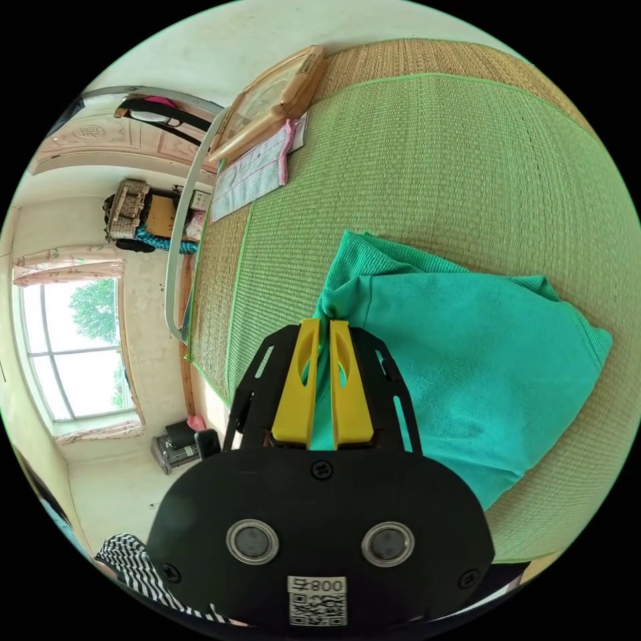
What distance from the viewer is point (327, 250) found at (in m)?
0.205

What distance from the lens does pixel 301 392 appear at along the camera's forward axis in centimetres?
7.4

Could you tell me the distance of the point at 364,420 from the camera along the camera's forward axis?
0.209 feet

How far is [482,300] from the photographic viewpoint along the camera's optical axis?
0.346 ft

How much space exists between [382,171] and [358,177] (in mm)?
30

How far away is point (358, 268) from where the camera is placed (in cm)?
15.7

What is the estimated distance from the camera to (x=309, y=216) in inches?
8.53

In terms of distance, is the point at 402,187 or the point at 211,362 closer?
the point at 402,187

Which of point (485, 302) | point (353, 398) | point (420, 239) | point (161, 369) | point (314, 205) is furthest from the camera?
point (161, 369)

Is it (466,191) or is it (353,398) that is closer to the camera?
(353,398)

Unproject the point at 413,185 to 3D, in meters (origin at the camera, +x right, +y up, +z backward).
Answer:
(0.090, 0.138, -0.139)

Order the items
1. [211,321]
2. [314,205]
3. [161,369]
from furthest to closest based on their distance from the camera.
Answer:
1. [161,369]
2. [211,321]
3. [314,205]

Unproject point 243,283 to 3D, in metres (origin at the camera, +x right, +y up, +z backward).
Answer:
(-0.139, 0.075, -0.308)

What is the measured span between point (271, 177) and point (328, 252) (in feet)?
0.612

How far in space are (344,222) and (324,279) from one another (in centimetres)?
7.0

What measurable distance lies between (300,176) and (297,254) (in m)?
0.125

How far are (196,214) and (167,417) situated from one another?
2980 millimetres

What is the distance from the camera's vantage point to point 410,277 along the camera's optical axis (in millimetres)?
134

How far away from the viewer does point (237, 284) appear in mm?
321

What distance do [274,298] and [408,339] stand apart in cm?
19.0

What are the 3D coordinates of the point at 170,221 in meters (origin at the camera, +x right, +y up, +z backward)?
(-1.362, 0.937, -1.184)

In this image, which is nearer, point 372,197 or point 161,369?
point 372,197

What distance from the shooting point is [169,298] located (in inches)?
17.43
